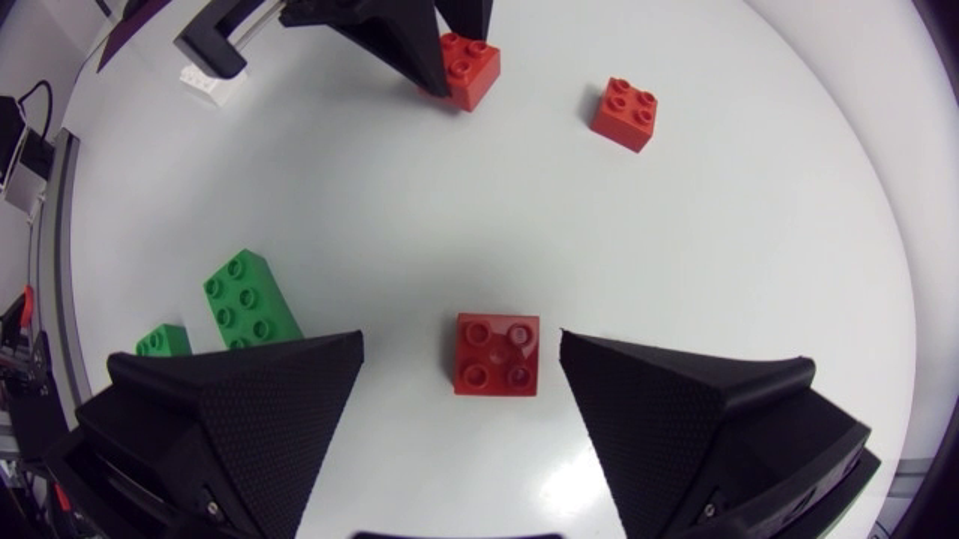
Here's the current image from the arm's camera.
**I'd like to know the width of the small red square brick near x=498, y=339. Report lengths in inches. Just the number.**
1.2

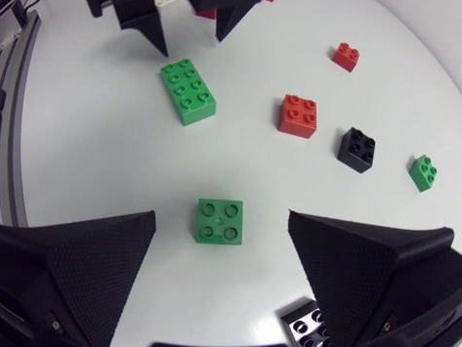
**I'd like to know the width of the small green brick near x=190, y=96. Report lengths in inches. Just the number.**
1.2

